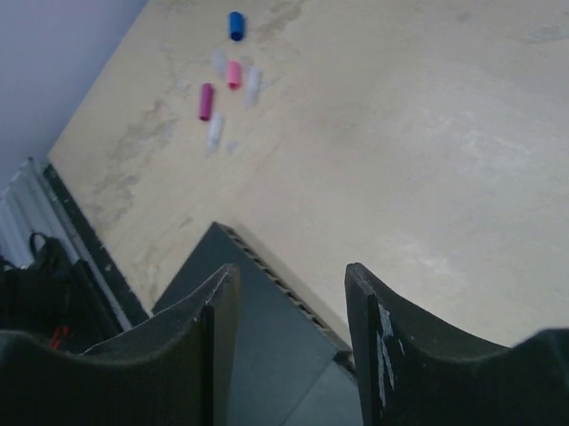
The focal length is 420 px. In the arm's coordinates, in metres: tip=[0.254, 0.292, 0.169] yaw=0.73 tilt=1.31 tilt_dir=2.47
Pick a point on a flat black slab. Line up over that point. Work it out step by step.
Flat black slab: pixel (268, 330)
Spot straight below the gripper: (421, 331)
Offset right in the image ≈ -0.102 m
Offset up in the image ≈ 0.005 m
Image right, in the arm's axes = (cos(yaw), sin(yaw)) = (cos(0.73), sin(0.73)) = (0.745, 0.667)
Image up, in the arm's axes = (-sin(yaw), cos(yaw)) = (-0.667, 0.745)
Move = offset right × image right + offset up × image up = -0.102 × (0.745, 0.667) + 0.005 × (-0.667, 0.745) = (-0.079, -0.064) m
Target = tip + move = (0.254, 0.292) + (-0.079, -0.064) = (0.175, 0.228) m
Distance to move = √((-0.079)² + (-0.064)²) = 0.102 m
Lined up already (within 0.02 m)? 0.102 ≥ 0.02, so no
